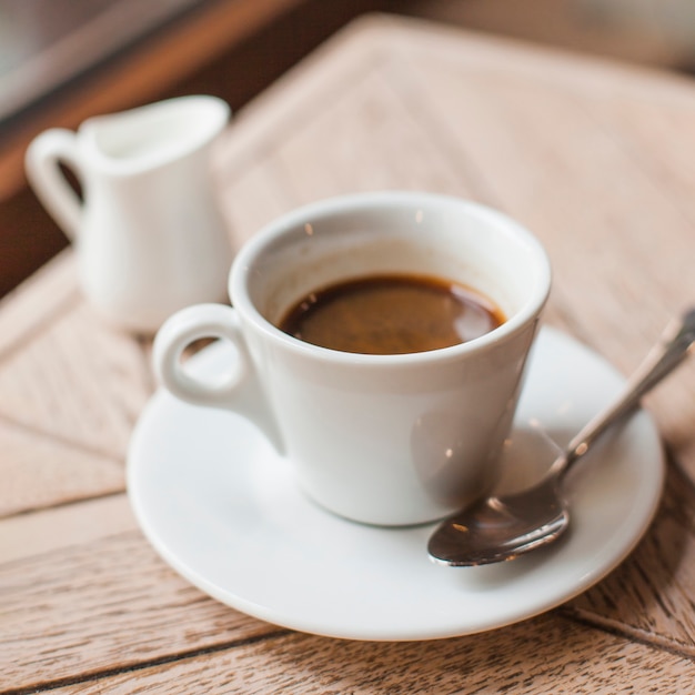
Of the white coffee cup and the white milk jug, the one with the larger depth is the white milk jug.
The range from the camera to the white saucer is 31.9 centimeters.
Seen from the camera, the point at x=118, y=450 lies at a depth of 37.8 centimeters.
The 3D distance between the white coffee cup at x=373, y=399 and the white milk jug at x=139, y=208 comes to 14.7 centimeters.
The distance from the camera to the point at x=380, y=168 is 52.7 centimeters.
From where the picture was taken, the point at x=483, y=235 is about 35.1 centimeters away.
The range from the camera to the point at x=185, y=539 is 32.5 centimeters.
